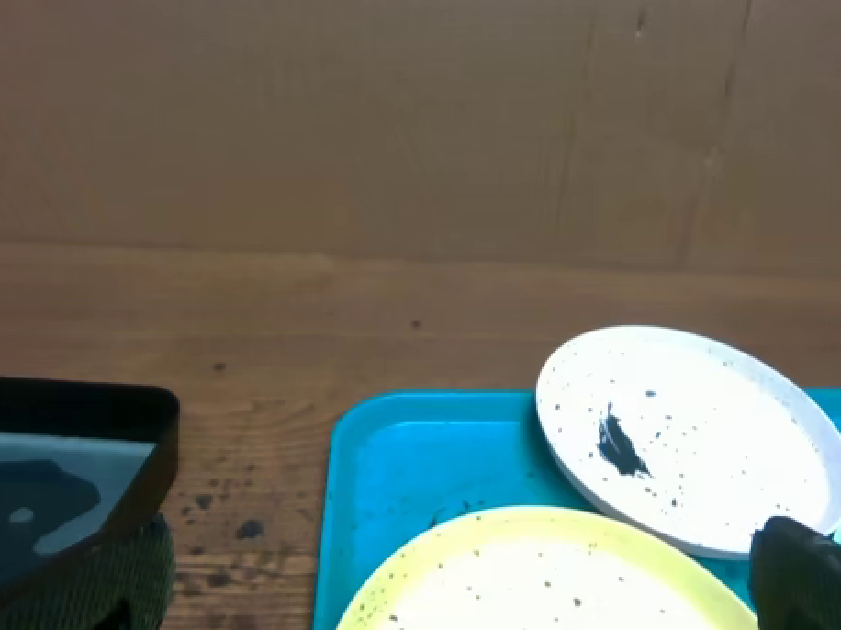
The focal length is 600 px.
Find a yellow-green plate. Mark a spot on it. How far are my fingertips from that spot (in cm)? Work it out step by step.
Where the fingertips would meet: pixel (456, 543), depth ≈ 9.5 cm
Yellow-green plate: pixel (524, 585), depth ≈ 27.9 cm
Forward = object depth - fingertip depth = 27.9 - 9.5 = 18.4 cm
Right of the fingertips ≈ 3.0 cm
Down from the fingertips ≈ 8.5 cm
Straight-line distance = sqrt(forward^2 + right^2 + down^2) = sqrt(18.4^2 + 3.0^2 + 8.5^2) = 20.5 cm
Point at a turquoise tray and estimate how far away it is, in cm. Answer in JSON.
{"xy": [437, 450], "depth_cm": 35.7}
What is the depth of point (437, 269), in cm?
59.3
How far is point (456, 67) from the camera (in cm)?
52.8
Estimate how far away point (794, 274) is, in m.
0.657
